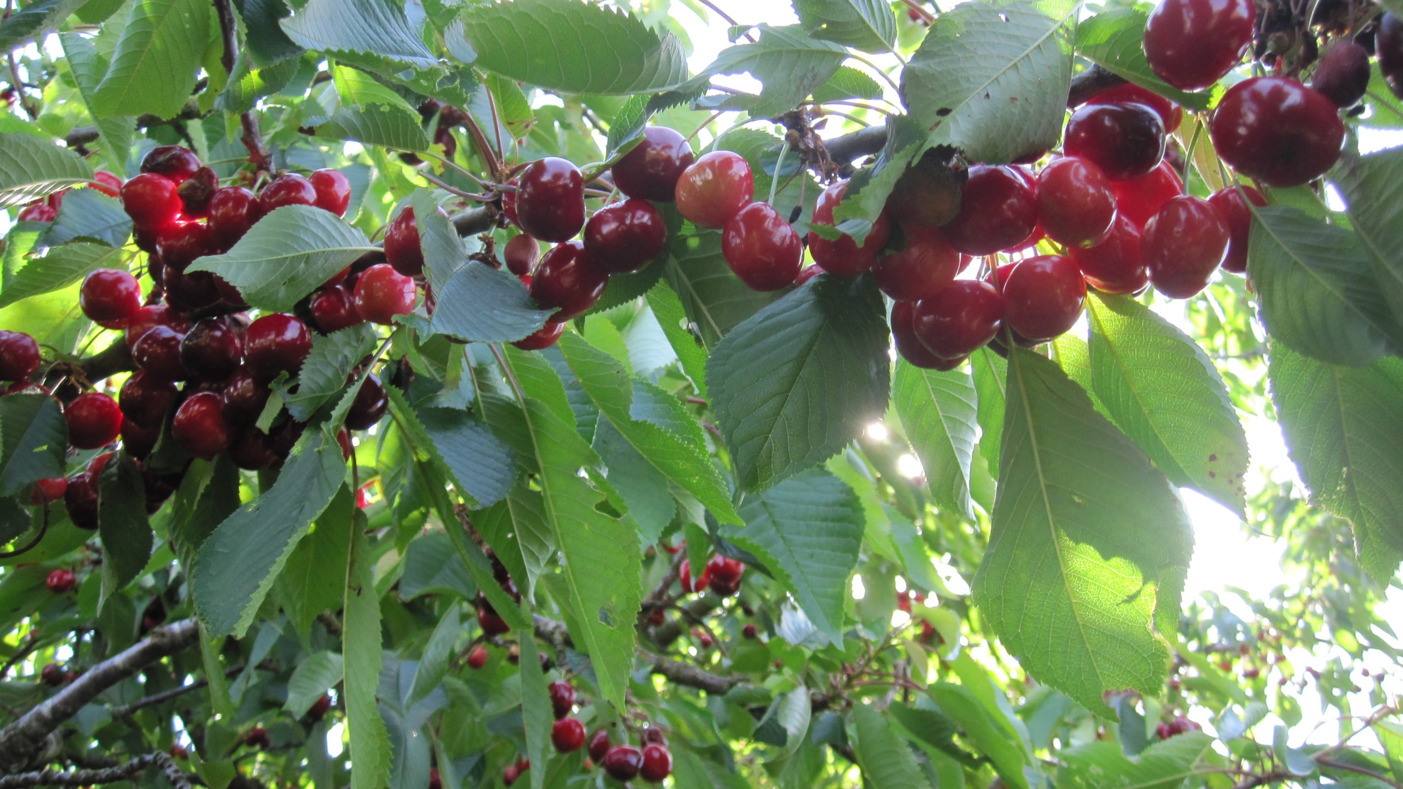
Query: which of the ripe cherry near (1277,131) and the green leaf near (1081,545) does the camera see from farther away
Answer in JSON.
Result: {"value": "green leaf"}
Query: Tell me if the spot at (1367,511) is beyond 90 millimeters from the camera. Answer in JSON.
Result: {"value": true}
Query: How much distance separates the camera from the spot at (1199,467)? Give it in mm. Answer in JSON.
Result: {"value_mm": 213}
Query: Less than 400 millimeters between the lens and the spot at (973,436)? Answer in JSON.
Result: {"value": true}
Query: please estimate depth for the spot at (1039,86)
Give it in mm. Answer in JSON.
Result: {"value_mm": 178}
Query: What's the 3D distance the ripe cherry near (1277,131) to the spot at (973,436)? Give it in mm. Answer in JSON.
Result: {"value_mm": 108}
Query: how far the spot at (1199,467) from the spot at (1039,86)
Give it in mm. Answer in JSON.
Result: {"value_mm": 91}
